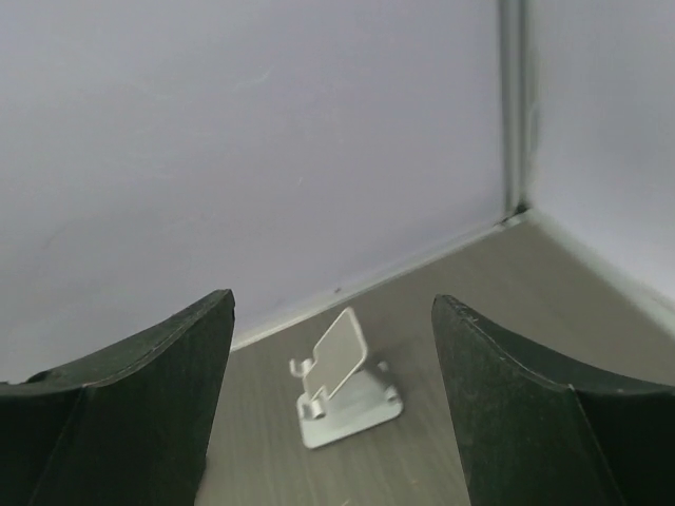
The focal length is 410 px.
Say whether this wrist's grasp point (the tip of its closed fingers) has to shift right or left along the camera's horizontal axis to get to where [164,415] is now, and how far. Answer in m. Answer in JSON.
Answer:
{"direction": "left", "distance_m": 0.036}

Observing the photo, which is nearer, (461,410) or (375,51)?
(461,410)

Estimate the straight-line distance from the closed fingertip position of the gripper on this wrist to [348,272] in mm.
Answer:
497

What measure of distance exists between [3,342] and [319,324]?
418mm

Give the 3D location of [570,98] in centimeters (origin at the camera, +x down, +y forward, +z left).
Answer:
(-17.5, 46.5, -26.3)

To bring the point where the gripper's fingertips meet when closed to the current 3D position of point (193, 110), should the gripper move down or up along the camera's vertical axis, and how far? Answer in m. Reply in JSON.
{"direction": "up", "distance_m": 0.173}

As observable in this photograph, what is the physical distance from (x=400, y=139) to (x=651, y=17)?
10.74 inches

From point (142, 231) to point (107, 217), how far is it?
1.67 inches

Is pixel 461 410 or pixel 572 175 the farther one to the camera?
pixel 572 175

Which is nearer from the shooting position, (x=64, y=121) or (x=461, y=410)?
(x=461, y=410)

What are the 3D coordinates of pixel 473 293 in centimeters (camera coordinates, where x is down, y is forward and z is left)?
(5.3, 52.7, -17.1)

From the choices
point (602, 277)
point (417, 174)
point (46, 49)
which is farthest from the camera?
point (417, 174)

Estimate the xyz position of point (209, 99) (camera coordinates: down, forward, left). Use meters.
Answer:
(-0.166, 0.447, 0.141)

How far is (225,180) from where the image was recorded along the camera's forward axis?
1.654 feet

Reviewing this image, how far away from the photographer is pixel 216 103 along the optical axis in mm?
451

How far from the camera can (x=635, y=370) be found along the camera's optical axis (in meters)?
0.40

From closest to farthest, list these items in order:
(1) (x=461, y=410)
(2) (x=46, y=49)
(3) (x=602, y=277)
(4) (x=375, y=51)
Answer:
(1) (x=461, y=410)
(2) (x=46, y=49)
(4) (x=375, y=51)
(3) (x=602, y=277)

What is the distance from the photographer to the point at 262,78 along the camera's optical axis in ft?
1.48

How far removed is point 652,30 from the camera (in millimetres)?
349

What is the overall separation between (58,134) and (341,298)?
386mm

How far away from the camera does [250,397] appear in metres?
0.50

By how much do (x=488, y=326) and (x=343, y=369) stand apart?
0.929 feet

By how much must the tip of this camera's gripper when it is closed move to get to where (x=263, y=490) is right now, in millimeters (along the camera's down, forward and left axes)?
(224, 267, 74)

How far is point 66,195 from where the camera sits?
460mm

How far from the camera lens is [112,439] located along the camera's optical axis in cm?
7.0

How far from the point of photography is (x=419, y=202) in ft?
2.00

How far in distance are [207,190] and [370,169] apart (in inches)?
8.38
